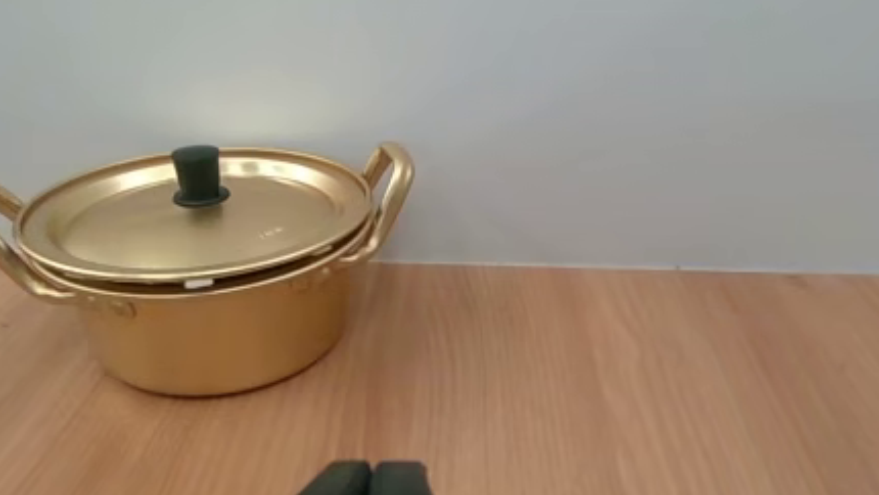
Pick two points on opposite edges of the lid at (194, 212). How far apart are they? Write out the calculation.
Real size ≈ 16.7 cm
Opposite edges: (16, 230), (368, 195)
Size in pixels = sqrt((368 - 16)^2 + (230 - 195)^2) = 354 px
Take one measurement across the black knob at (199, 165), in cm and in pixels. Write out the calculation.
Real size ≈ 3.0 cm
Opposite edges: (198, 145), (201, 204)
Size in pixels = sqrt((201 - 198)^2 + (204 - 145)^2) = 59 px
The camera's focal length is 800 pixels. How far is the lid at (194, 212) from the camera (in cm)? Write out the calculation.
Distance = focal length * real size / size in pixels = 800 * 16.7 / 354 = 37.7 cm
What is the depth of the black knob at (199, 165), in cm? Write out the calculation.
Distance = focal length * real size / size in pixels = 800 * 3.0 / 59 = 40.7 cm
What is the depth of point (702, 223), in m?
0.499
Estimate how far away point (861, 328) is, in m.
0.441
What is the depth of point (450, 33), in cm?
44.1
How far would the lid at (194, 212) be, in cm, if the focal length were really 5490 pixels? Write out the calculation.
Distance = focal length * real size / size in pixels = 5490 * 16.7 / 354 = 259.0 cm
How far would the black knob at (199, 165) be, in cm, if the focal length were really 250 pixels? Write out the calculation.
Distance = focal length * real size / size in pixels = 250 * 3.0 / 59 = 12.7 cm
